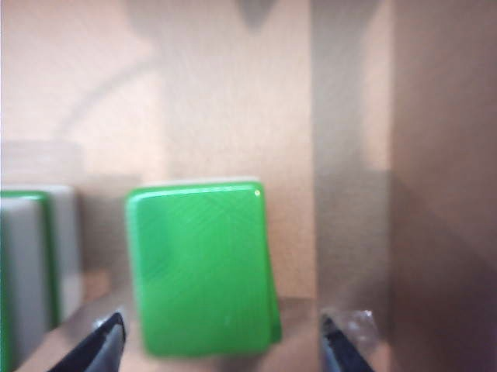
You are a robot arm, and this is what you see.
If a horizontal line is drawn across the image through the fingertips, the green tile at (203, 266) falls above it.
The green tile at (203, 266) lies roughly 2.6 cm from the fingertips.
